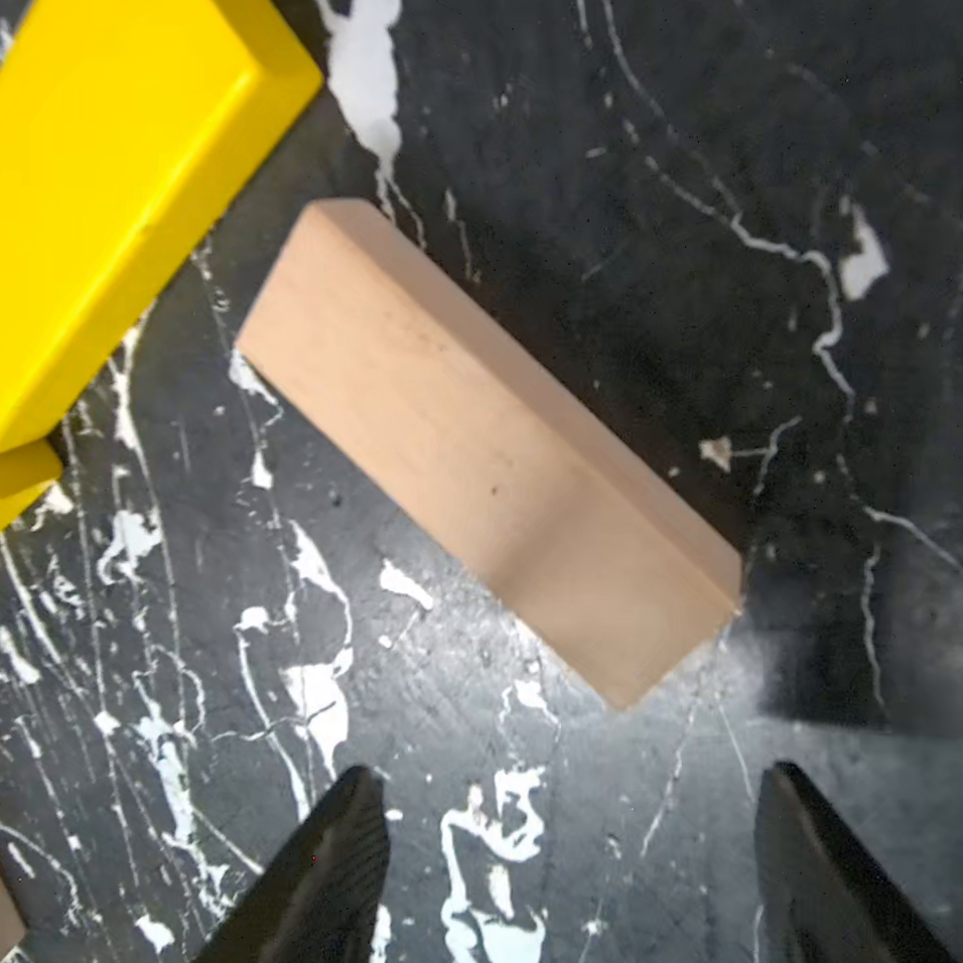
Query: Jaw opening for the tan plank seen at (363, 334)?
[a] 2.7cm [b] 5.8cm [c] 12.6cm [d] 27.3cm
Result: a
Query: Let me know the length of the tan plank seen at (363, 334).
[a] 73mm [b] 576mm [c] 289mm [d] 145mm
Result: a
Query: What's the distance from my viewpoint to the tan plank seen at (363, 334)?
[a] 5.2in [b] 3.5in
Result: b
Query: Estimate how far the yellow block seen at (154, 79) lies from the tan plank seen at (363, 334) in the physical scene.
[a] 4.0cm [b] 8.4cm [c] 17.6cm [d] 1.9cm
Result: a
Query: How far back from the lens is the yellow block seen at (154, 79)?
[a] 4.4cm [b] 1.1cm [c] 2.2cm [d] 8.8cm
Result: d
